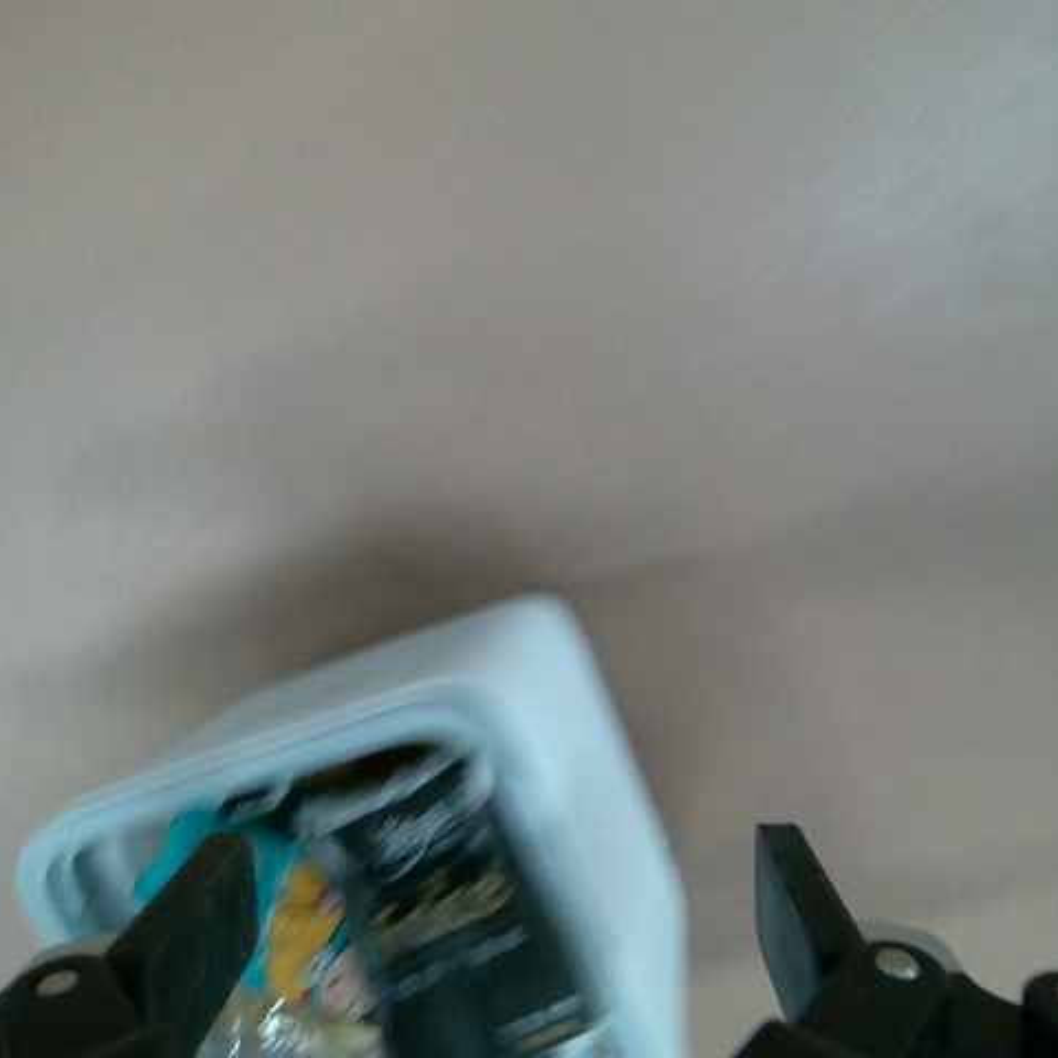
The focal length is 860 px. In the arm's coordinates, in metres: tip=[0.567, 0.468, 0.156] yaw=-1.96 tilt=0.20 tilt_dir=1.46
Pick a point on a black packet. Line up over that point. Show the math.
Black packet: at (437, 904)
Spot straight below the gripper: (545, 760)
Error right in the picture ≈ -0.023 m
Error up in the picture ≈ -0.032 m
Picture right, in the arm's axes = (cos(yaw), sin(yaw)) = (cos(-1.96), sin(-1.96)) = (-0.379, -0.925)
Picture up, in the arm's axes = (-sin(yaw), cos(yaw)) = (0.925, -0.379)
Move = error right × picture right + error up × picture up = -0.023 × (-0.379, -0.925) + (-0.032) × (0.925, -0.379) = (-0.021, 0.033) m
Goal = tip + move = (0.567, 0.468) + (-0.021, 0.033) = (0.546, 0.501) m
Distance to move = √((-0.021)² + 0.033²) = 0.039 m
Lined up before moving (within 0.02 m)? 0.039 ≥ 0.02, so no
